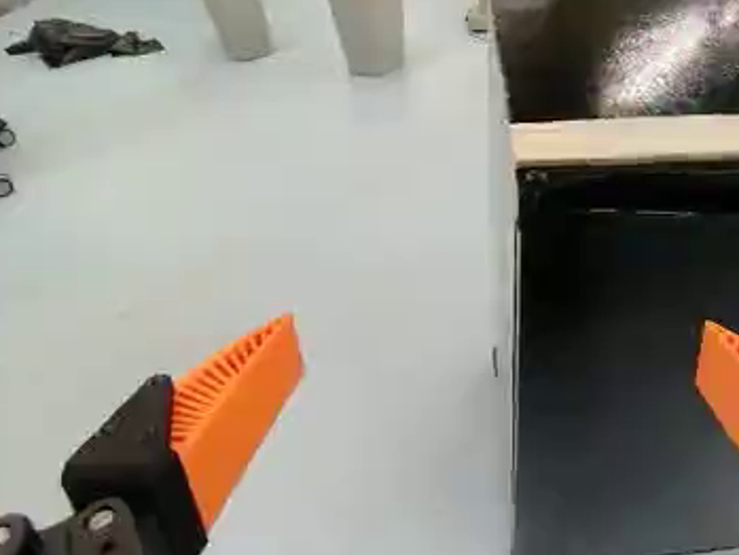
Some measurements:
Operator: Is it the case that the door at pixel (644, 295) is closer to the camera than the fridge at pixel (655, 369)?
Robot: Yes
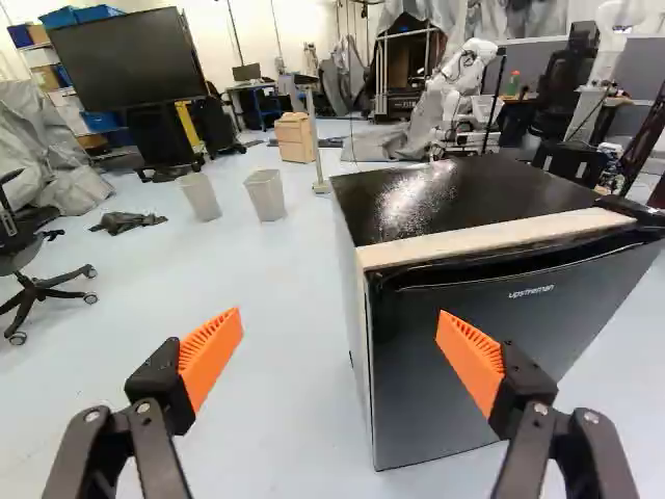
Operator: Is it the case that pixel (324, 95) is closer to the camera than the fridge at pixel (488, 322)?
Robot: No
